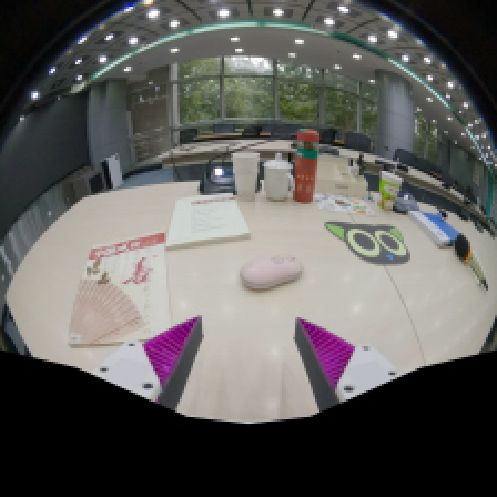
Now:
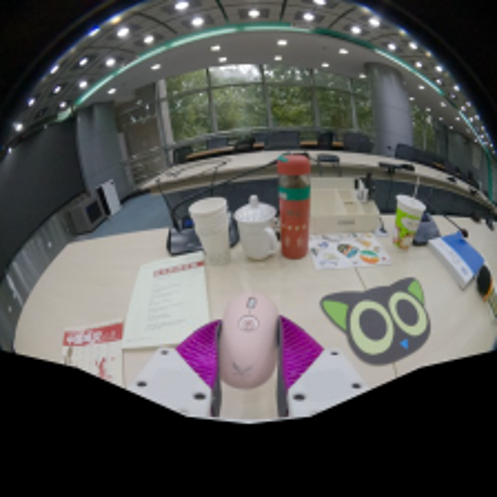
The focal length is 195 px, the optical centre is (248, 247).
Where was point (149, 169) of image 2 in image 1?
[152, 148]
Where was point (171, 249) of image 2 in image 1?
[205, 189]
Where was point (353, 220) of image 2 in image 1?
[347, 186]
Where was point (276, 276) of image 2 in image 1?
[291, 209]
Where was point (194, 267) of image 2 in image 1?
[226, 200]
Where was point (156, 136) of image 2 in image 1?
[163, 117]
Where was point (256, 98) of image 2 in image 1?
[263, 91]
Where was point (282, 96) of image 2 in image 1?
[290, 91]
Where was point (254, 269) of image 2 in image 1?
[274, 205]
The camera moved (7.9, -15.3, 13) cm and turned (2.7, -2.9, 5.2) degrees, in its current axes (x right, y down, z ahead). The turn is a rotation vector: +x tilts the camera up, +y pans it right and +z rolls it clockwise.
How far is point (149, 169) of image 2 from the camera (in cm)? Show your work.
In image 1: (152, 148)
Lens distortion: too large to triangulate
Depth ≈ 448.6 cm
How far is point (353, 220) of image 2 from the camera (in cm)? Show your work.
In image 1: (347, 186)
Lens distortion: too large to triangulate
Depth ≈ 48.1 cm
